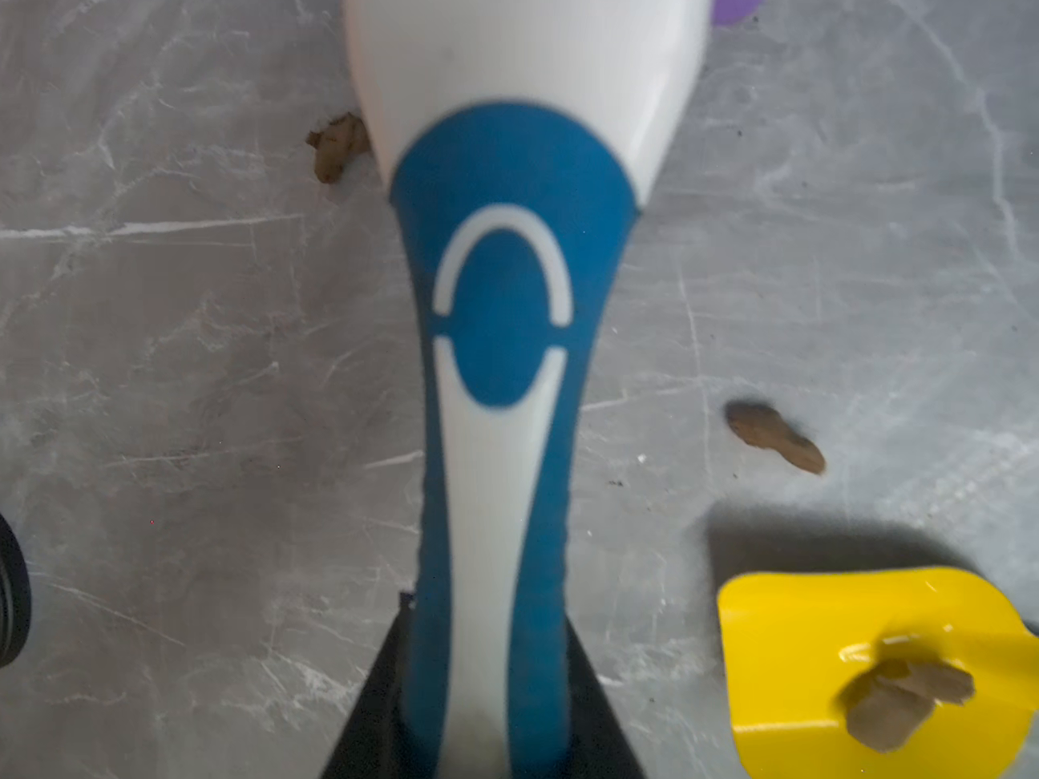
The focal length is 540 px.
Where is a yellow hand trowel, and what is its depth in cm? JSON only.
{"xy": [809, 628], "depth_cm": 17.9}
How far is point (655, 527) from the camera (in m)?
0.21
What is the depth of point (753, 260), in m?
0.19
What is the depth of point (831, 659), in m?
0.18
